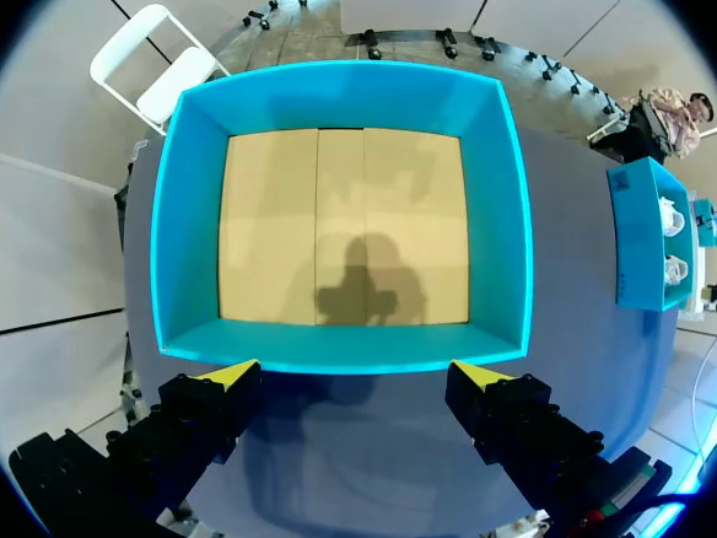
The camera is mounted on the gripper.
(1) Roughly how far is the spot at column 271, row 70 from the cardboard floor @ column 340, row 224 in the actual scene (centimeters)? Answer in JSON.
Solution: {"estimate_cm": 21.1}
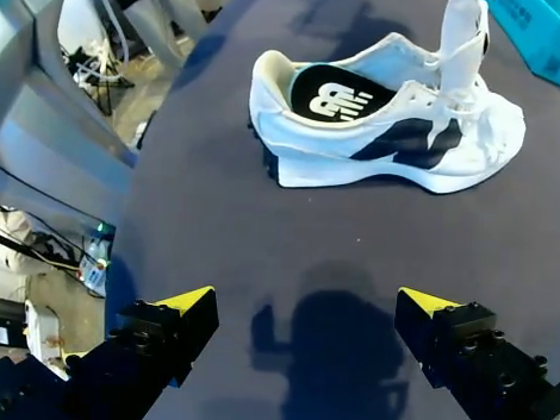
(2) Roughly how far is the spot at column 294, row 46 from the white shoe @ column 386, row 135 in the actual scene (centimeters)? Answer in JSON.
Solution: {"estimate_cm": 25.8}
